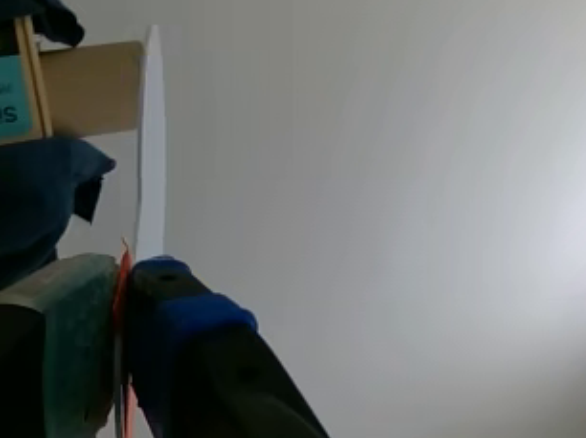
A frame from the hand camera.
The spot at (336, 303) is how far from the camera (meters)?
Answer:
1.67 meters
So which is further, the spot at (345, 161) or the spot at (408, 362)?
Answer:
The spot at (408, 362)
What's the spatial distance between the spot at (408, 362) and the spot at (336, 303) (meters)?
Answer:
0.37 meters
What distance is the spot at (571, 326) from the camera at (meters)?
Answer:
1.92 meters
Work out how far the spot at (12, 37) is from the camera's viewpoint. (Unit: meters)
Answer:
0.59 meters
